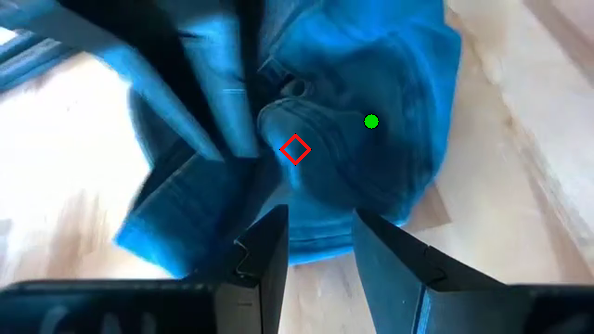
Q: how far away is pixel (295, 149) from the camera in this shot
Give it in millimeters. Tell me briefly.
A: 133 millimeters.
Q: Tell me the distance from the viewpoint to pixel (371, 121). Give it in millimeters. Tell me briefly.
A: Around 156 millimeters.
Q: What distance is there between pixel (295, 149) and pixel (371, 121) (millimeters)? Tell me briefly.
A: roughly 48 millimeters
